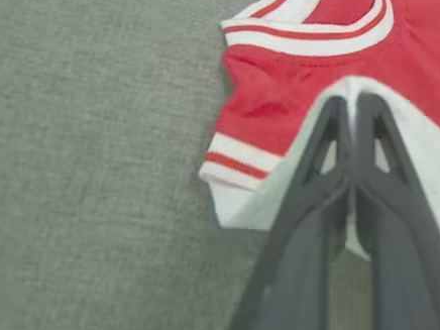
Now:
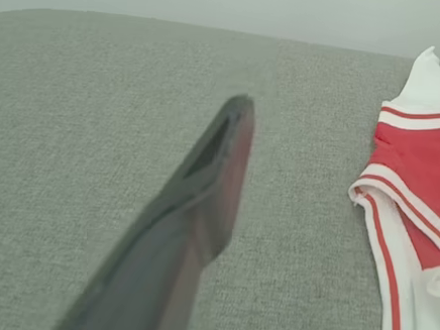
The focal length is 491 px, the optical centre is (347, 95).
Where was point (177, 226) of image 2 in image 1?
on the gripper
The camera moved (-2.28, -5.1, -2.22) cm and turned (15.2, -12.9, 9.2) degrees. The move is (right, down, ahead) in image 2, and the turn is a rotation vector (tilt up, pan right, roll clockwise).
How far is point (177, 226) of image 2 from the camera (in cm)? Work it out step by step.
In image 1: it moves with the camera, so can't triangulate
Depth by eye ≈ 7.6 cm
